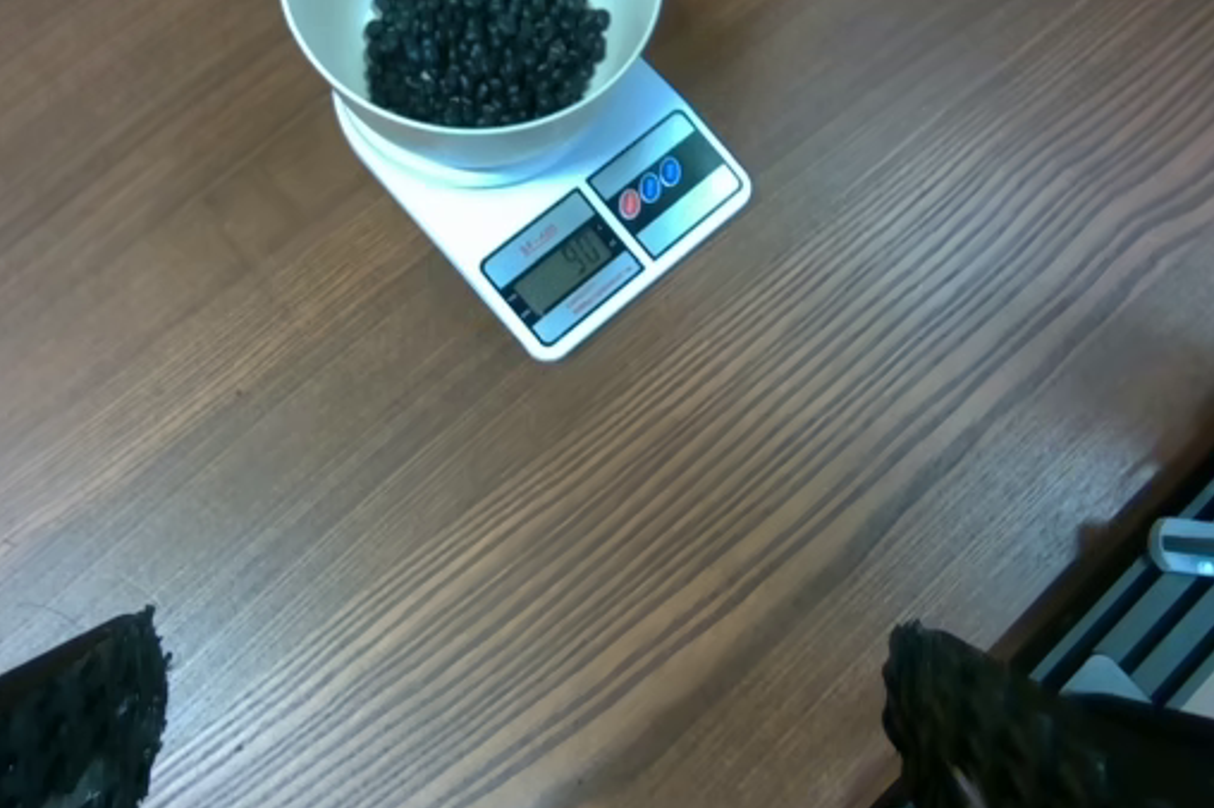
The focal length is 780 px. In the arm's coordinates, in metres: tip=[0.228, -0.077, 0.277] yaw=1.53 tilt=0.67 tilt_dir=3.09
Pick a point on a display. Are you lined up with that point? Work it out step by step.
Display: pixel (579, 254)
Spot straight below the gripper: (532, 584)
Gap right in the image ≈ 0.022 m
Gap up in the image ≈ 0.163 m
Image right, in the arm's axes = (cos(yaw), sin(yaw)) = (cos(1.53), sin(1.53)) = (0.041, 0.999)
Image up, in the arm's axes = (-sin(yaw), cos(yaw)) = (-0.999, 0.041)
Move = gap right × image right + gap up × image up = 0.022 × (0.041, 0.999) + 0.163 × (-0.999, 0.041) = (-0.162, 0.029) m
Target = tip + move = (0.228, -0.077) + (-0.162, 0.029) = (0.066, -0.048) m
Length of the move = √((-0.162)² + 0.029²) = 0.165 m
Lined up (within 0.02 m)? 0.165 ≥ 0.02, so no
